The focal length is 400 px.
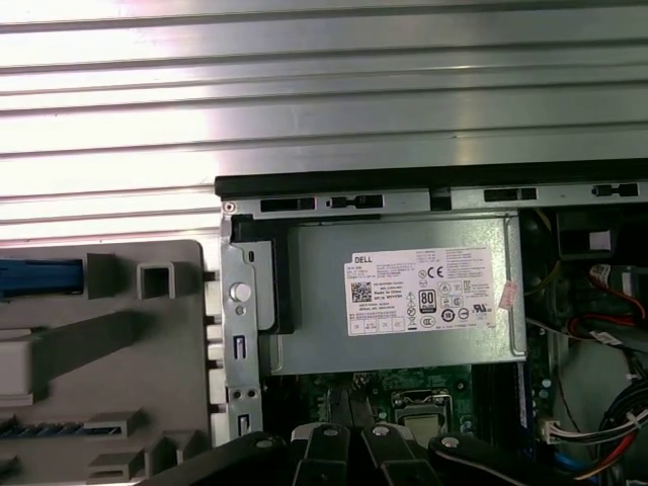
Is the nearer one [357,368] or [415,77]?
[357,368]

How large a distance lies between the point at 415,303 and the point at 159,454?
253 millimetres

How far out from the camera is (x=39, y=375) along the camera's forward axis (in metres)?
0.223

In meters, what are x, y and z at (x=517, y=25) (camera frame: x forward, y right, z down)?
(0.373, 0.184, -0.210)

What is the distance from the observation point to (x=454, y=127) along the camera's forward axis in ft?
1.214

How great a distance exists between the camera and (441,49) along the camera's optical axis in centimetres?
37.1

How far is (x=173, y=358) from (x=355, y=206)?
245 millimetres

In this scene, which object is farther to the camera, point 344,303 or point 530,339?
point 530,339

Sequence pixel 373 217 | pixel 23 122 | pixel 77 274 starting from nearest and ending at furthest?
1. pixel 373 217
2. pixel 77 274
3. pixel 23 122

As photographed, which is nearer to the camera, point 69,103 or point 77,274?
point 77,274

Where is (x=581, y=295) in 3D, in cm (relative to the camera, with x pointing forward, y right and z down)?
(34.4, 22.4, 4.0)

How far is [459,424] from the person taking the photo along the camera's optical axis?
345mm

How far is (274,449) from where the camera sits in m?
0.107

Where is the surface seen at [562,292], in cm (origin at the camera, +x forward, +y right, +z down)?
(34.9, 21.0, 3.8)

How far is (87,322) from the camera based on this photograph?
292 millimetres

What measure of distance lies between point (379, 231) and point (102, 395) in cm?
29.8

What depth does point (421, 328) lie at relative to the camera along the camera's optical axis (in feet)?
0.680

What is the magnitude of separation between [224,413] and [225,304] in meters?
0.209

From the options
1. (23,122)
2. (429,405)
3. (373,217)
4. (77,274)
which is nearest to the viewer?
(373,217)

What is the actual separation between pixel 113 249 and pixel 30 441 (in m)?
0.181

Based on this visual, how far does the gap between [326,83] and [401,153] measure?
0.094 m

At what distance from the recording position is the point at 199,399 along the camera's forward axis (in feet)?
1.155

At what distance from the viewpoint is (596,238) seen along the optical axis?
21.5 cm
